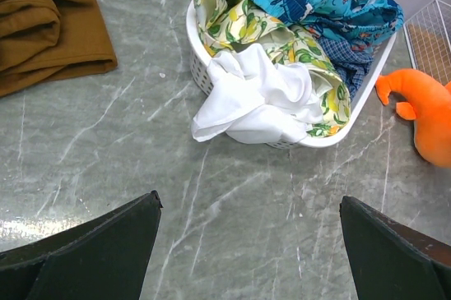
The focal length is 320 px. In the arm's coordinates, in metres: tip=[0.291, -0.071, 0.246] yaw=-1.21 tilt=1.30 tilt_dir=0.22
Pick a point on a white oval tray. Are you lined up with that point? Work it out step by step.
White oval tray: at (329, 140)
Where the gripper would land, going straight down: (157, 252)
Error right in the picture ≈ 0.166 m
Error up in the picture ≈ 0.132 m
Picture right, in the arm's axes = (cos(yaw), sin(yaw)) = (cos(-1.21), sin(-1.21)) = (0.353, -0.936)
Picture up, in the arm's axes = (-sin(yaw), cos(yaw)) = (0.936, 0.353)
Move = error right × picture right + error up × picture up = 0.166 × (0.353, -0.936) + 0.132 × (0.936, 0.353) = (0.182, -0.109) m
Target = tip + move = (0.291, -0.071) + (0.182, -0.109) = (0.473, -0.180) m
Length of the move = √(0.182² + (-0.109)²) = 0.212 m
Lined up (within 0.02 m)? 0.212 ≥ 0.02, so no
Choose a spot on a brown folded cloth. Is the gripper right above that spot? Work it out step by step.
Brown folded cloth: at (41, 22)
Where the gripper would land, going straight down: (157, 252)
Error right in the picture ≈ -0.145 m
Error up in the picture ≈ 0.195 m
Picture right, in the arm's axes = (cos(yaw), sin(yaw)) = (cos(-1.21), sin(-1.21)) = (0.353, -0.936)
Picture up, in the arm's axes = (-sin(yaw), cos(yaw)) = (0.936, 0.353)
Move = error right × picture right + error up × picture up = -0.145 × (0.353, -0.936) + 0.195 × (0.936, 0.353) = (0.131, 0.205) m
Target = tip + move = (0.291, -0.071) + (0.131, 0.205) = (0.422, 0.134) m
Length of the move = √(0.131² + 0.205²) = 0.243 m
Lined up (within 0.02 m)? 0.243 ≥ 0.02, so no
